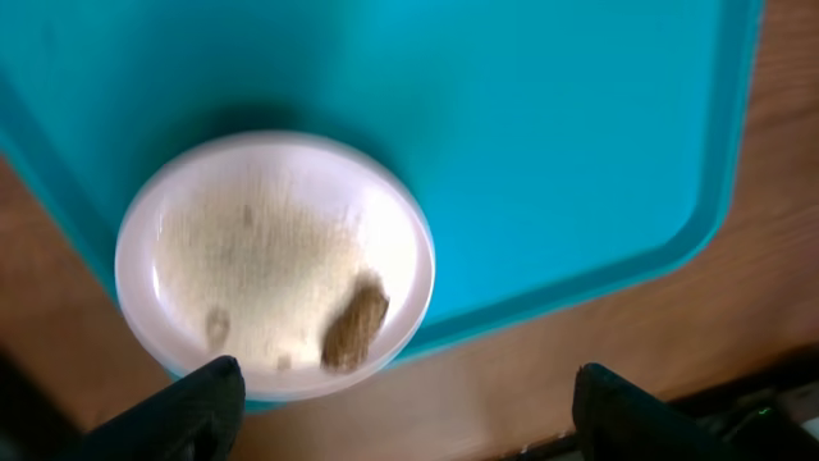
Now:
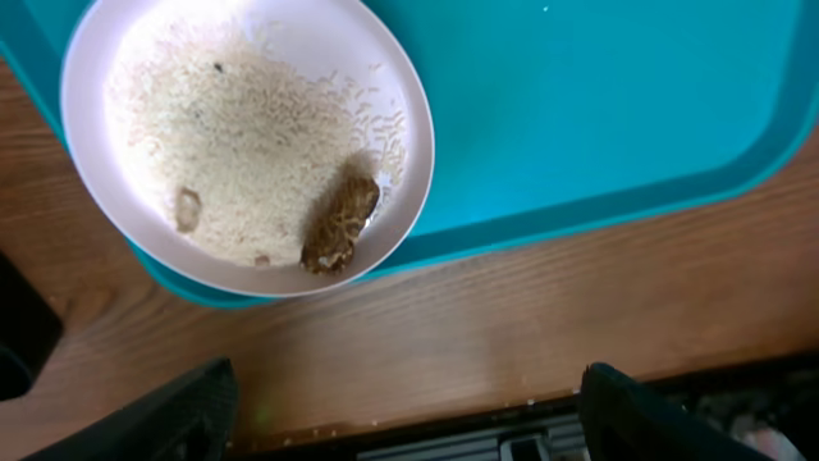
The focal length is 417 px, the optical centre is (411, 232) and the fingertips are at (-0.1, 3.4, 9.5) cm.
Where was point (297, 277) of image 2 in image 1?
[317, 378]
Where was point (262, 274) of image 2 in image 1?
[284, 378]
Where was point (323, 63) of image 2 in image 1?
[336, 207]
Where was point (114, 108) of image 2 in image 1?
[156, 256]
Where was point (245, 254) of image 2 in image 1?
[268, 364]
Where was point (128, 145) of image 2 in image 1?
[167, 284]
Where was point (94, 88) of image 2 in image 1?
[141, 245]
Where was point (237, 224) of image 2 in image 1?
[261, 340]
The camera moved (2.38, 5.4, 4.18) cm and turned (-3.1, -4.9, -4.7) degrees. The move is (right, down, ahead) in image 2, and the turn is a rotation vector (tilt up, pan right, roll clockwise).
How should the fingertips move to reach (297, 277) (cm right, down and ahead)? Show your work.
Same point in image 1: (317, 378)
Lens distortion: small
With the camera's turn undone = (317, 378) rotated by (3.1, 4.9, 4.7) degrees = (345, 345)
Parallax in y = 345 - 277 = 68 px
Pixels from centre = 345 - 232 = 113 px
Depth = (focal length * move down - pixels from centre * move ahead) / parallax = (417 * 5.4 - 113 * 4.18) / 68 = (2251.8 - 472.34) / 68 = 1779.46 / 68 = 26.2 cm
Right of the camera = (x - centre x) * depth / focal length = (297 - 411) * 26.2 / 417 = -7.2 cm
Down from the camera = (y - centre y) * depth / focal length = (277 - 232) * 26.2 / 417 = 2.8 cm
From the fingertips = (right, down, depth) - fingertips = (-7.2, 2.8, 26.2) - (-0.1, 3.4, 9.5) = (-7.1, -0.6, 16.7) cm
Between the fingers? no
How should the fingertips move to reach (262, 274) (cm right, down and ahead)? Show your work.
Same point in image 1: (284, 378)
Lens distortion: small
With the camera's turn undone = (284, 378) rotated by (3.1, 4.9, 4.7) degrees = (314, 341)
Parallax in y = 341 - 274 = 67 px
Pixels from centre = 341 - 232 = 109 px
Depth = (focal length * move down - pixels from centre * move ahead) / parallax = (417 * 5.4 - 109 * 4.18) / 67 = (2251.8 - 455.62) / 67 = 1796.18 / 67 = 26.8 cm
Right of the camera = (x - centre x) * depth / focal length = (262 - 411) * 26.8 / 417 = -9.6 cm
Down from the camera = (y - centre y) * depth / focal length = (274 - 232) * 26.8 / 417 = 2.7 cm
From the fingertips = (right, down, depth) - fingertips = (-9.6, 2.7, 26.8) - (-0.1, 3.4, 9.5) = (-9.5, -0.7, 17.3) cm
Between the fingers? no
